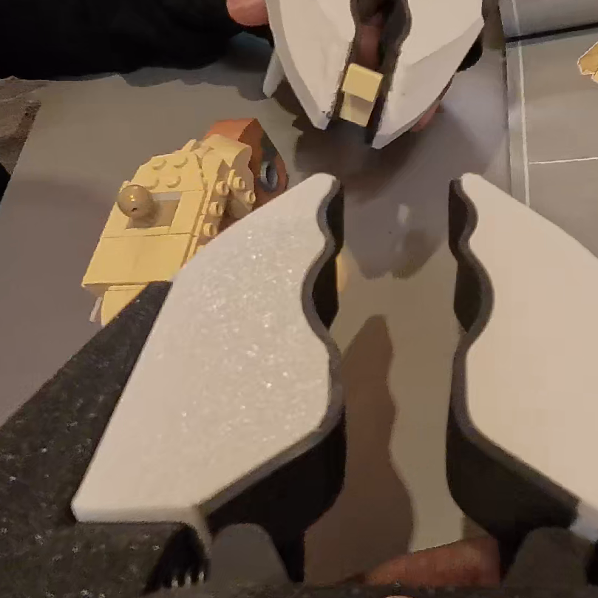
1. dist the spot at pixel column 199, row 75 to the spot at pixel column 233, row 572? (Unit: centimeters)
They're about 33.2 cm apart.
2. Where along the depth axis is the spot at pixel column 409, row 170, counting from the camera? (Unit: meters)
Its depth is about 0.245 m.
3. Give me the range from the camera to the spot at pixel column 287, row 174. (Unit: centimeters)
Depth: 26.7 cm.
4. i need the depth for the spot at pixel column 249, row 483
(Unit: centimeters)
7.0 cm.
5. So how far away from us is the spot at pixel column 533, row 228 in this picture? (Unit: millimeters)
About 101 mm from the camera.
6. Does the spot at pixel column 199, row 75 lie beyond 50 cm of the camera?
no
